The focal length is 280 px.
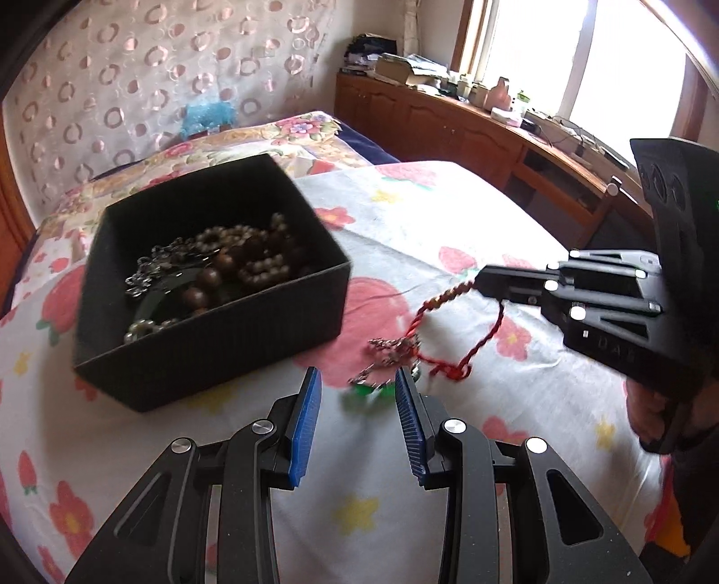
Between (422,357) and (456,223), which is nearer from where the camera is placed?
(422,357)

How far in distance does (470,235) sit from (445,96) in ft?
5.077

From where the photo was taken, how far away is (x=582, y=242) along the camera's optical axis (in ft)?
2.836

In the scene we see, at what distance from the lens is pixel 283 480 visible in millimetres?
63

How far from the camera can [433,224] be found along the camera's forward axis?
0.761 feet

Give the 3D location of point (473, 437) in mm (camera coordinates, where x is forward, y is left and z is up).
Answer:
(70, -34, -39)

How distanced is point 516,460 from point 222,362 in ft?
0.394

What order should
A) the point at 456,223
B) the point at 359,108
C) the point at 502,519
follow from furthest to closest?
the point at 359,108
the point at 456,223
the point at 502,519

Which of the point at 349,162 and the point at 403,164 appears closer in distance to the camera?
the point at 403,164

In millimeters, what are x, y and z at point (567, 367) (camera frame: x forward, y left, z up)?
(158, -154, -46)

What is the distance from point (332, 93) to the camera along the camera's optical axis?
5.433 ft

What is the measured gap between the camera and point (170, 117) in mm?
1156

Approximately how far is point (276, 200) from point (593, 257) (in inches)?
8.58

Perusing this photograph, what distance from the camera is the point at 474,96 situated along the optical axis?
1.173m

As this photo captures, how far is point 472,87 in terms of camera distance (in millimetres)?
1168

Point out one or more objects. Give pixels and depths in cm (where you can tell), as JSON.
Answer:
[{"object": "green-beaded bracelet", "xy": [372, 391]}, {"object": "bright window", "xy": [606, 67]}, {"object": "black box", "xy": [215, 332], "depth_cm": 9.5}, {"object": "small silver chain", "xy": [391, 351]}, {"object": "wooden cabinet", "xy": [449, 130], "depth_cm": 114.1}]

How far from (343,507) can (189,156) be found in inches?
48.53

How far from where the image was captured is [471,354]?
0.157m
